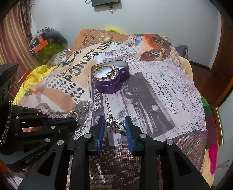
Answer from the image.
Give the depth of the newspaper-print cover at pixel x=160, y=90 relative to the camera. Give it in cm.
Around 17.8 centimetres
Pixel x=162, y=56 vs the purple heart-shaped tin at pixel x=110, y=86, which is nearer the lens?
The purple heart-shaped tin at pixel x=110, y=86
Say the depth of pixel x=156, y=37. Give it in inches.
Around 20.2 inches
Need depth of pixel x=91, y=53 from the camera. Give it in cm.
Around 33.9 centimetres
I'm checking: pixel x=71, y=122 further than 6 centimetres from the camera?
Yes
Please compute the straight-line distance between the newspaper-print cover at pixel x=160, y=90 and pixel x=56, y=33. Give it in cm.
Around 179.6 centimetres
